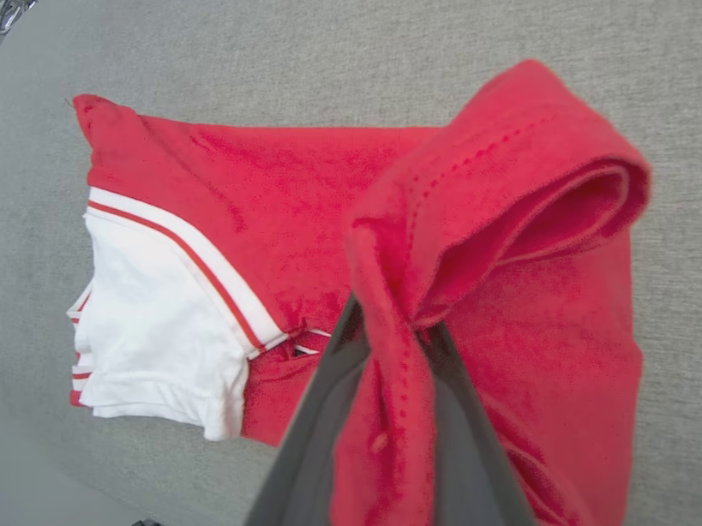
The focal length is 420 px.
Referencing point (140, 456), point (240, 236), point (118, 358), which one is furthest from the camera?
point (140, 456)

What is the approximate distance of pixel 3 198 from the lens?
0.40 metres

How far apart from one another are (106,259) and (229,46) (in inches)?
6.14

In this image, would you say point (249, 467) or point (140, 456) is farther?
point (140, 456)

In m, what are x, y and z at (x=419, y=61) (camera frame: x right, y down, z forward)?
(0.034, -0.100, 0.203)

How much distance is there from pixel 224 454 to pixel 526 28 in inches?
10.21

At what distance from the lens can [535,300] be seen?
14.5cm

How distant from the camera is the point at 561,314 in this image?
14.3 cm

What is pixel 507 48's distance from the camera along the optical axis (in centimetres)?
18.3

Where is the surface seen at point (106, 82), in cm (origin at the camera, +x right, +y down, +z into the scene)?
(-20.0, -14.8, 34.5)

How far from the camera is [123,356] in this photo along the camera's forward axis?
239 mm

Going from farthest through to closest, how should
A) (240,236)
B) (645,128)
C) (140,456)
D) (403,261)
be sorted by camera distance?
1. (140,456)
2. (240,236)
3. (645,128)
4. (403,261)

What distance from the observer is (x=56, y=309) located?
32.5cm

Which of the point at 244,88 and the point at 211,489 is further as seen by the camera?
the point at 244,88

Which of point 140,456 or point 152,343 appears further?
point 140,456

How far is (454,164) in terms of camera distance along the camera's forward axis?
0.282ft

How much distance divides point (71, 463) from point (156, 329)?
0.16 meters

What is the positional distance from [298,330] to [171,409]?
0.298 feet

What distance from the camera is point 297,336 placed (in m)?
0.20

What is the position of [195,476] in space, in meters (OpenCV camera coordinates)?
(-0.087, 0.119, 0.240)

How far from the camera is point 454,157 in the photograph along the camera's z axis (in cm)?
8.6

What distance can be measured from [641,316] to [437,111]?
12.0cm

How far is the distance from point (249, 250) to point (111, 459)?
0.18 meters
